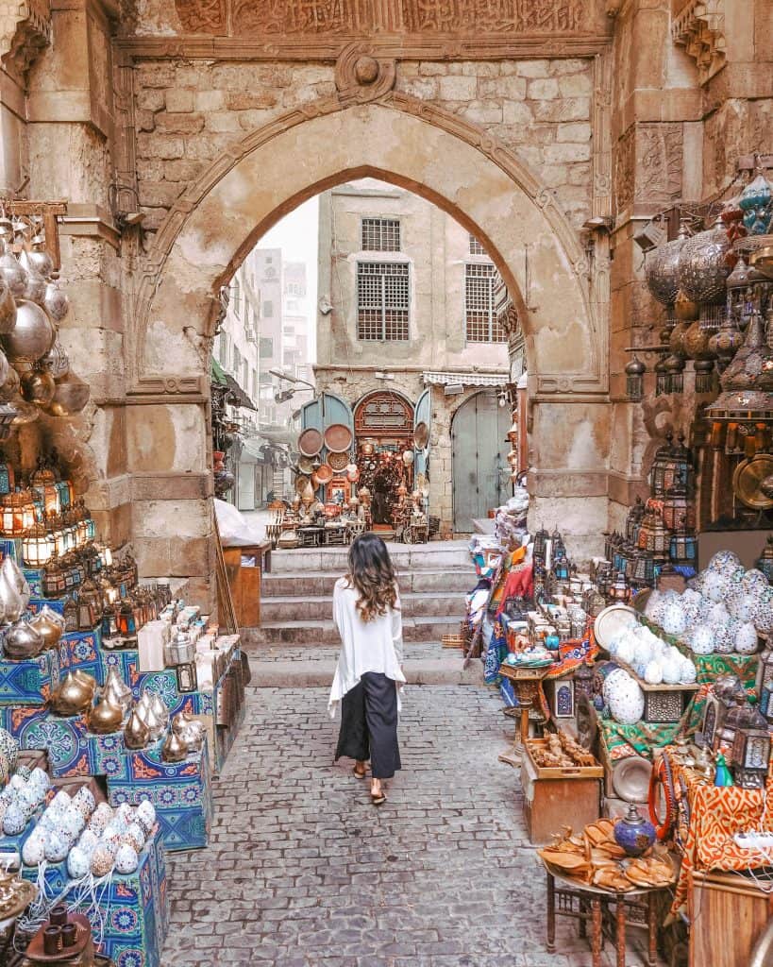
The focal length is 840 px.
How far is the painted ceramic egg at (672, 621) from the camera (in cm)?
494.5
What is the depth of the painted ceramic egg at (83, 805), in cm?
383.2
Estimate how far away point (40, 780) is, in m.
3.83
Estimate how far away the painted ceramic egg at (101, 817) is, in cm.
373.6
